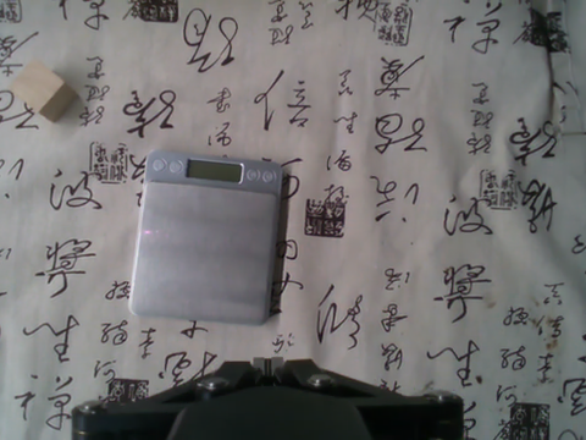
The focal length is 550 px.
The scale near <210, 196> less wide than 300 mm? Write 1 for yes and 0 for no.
1
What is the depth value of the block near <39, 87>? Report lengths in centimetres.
Maybe 41 cm.
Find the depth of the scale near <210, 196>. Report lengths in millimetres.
The scale near <210, 196> sits about 419 mm away.
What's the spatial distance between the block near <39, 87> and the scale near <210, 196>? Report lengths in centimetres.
Just about 15 cm.
